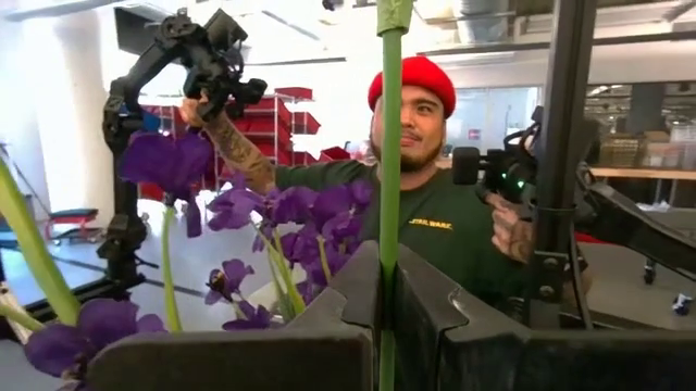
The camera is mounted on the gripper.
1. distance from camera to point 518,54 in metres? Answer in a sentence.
Point 518,54 lies at roughly 4.79 m from the camera.
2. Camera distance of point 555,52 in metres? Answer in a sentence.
The camera is separated from point 555,52 by 0.24 m.
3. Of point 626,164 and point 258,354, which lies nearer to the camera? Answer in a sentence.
When point 626,164 and point 258,354 are compared by distance to the camera, the closer is point 258,354.
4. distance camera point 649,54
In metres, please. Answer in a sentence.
The image puts point 649,54 at a depth of 4.06 m.
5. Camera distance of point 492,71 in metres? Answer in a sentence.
The distance from the camera to point 492,71 is 4.91 m.
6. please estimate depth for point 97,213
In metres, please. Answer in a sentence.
In camera coordinates, point 97,213 has a depth of 4.27 m.
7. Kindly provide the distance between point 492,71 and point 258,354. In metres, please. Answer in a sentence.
The distance from point 492,71 to point 258,354 is 5.57 m.
